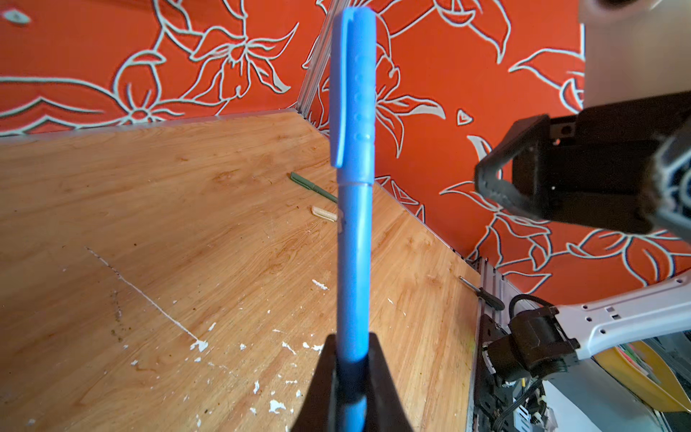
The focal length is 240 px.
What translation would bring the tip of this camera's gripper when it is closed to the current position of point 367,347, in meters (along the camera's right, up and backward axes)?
(0.006, 0.006, 0.012)

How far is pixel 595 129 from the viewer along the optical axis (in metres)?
0.144

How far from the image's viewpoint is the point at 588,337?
35.0 cm

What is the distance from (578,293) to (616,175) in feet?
2.321

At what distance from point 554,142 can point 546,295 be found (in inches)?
27.78

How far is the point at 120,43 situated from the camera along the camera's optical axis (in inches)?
14.72

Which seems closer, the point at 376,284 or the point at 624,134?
the point at 624,134

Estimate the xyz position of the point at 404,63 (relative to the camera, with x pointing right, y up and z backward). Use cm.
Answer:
(14.2, 35.8, -64.7)

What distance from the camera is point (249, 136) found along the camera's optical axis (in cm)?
57.2

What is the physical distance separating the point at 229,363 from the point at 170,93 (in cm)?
47.6

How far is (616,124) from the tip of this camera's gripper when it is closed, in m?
0.182

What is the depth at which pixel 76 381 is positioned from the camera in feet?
0.722

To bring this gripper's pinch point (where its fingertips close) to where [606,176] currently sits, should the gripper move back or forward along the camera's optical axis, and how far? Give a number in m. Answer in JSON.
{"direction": "forward", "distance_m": 0.051}

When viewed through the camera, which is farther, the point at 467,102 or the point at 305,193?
the point at 467,102

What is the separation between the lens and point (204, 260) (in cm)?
34.0

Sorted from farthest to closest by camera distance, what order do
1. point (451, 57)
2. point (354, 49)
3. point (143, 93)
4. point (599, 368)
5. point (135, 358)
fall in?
point (599, 368)
point (451, 57)
point (143, 93)
point (135, 358)
point (354, 49)

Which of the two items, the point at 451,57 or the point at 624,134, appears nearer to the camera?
the point at 624,134

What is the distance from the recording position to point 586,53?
0.148 metres

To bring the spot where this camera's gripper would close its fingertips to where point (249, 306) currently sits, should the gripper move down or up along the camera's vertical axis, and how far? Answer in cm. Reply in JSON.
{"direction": "down", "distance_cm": 7.5}

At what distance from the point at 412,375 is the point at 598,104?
38.2cm

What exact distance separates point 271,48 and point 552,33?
2.033ft

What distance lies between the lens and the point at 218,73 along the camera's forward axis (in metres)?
0.529

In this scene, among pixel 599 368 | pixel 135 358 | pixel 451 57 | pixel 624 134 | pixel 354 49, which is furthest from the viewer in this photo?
pixel 599 368

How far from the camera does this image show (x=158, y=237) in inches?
13.02

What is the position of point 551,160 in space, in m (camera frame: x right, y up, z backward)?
(0.139, 0.030, -0.169)

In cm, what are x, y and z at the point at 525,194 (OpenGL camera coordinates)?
(11.9, 0.8, -16.5)

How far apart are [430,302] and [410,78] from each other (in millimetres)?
530
